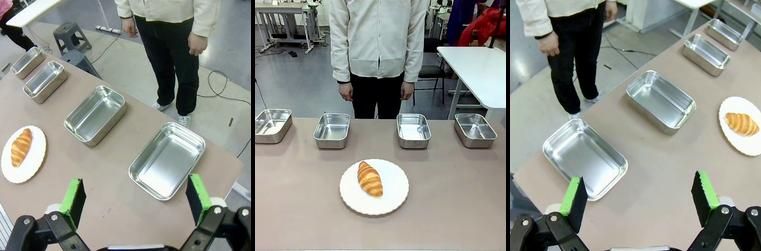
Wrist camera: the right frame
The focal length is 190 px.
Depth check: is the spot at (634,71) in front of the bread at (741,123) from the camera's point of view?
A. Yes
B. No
B
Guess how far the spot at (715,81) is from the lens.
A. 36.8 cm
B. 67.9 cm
B
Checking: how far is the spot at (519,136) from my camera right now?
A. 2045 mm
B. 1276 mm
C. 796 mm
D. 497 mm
B
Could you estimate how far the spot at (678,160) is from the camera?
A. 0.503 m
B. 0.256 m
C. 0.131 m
A
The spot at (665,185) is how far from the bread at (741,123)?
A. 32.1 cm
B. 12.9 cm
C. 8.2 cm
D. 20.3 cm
A
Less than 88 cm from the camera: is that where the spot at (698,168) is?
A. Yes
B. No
A
